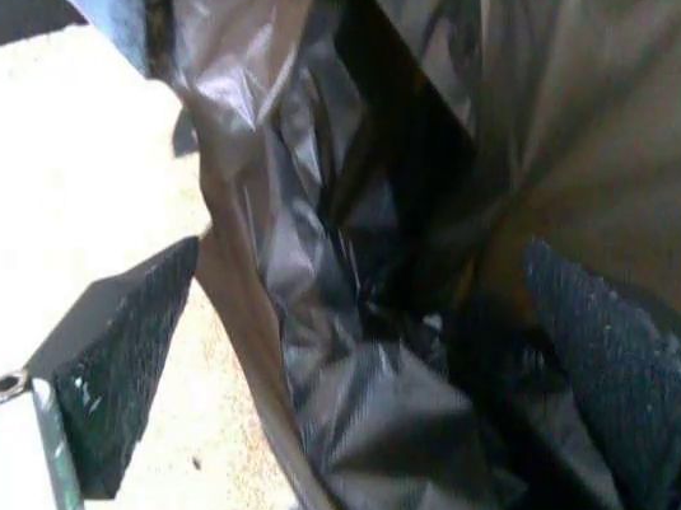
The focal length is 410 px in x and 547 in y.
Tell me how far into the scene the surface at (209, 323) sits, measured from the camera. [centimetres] 36.7 cm
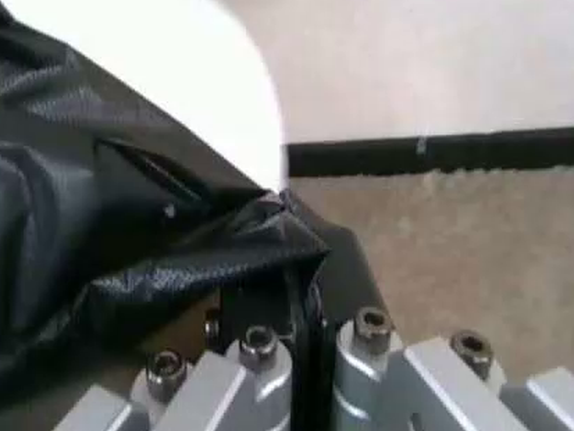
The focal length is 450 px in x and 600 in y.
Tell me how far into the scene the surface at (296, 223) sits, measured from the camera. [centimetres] 11.7 cm
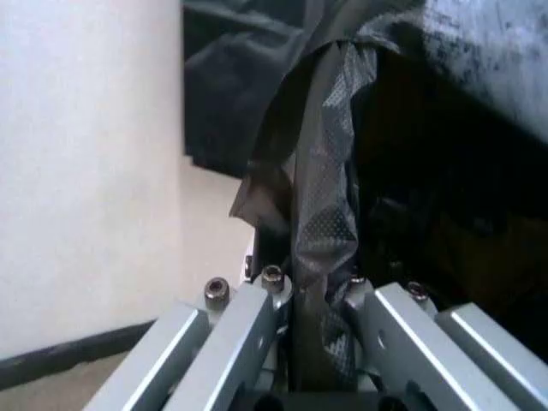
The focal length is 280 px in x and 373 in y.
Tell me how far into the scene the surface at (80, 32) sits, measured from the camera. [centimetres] 30.4 cm
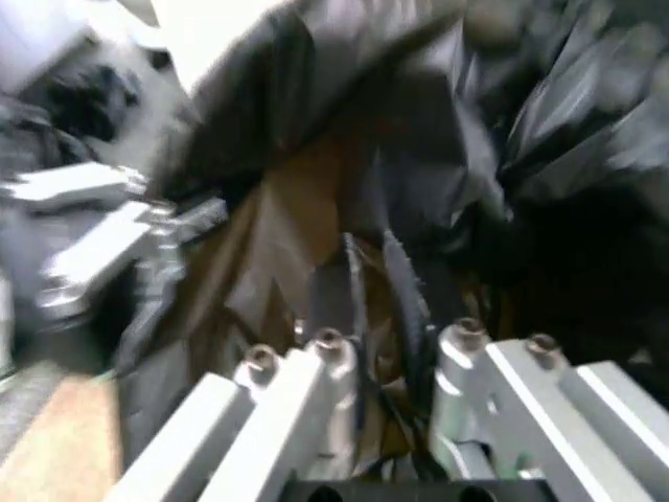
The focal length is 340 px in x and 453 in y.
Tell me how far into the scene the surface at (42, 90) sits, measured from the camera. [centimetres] 93.2 cm
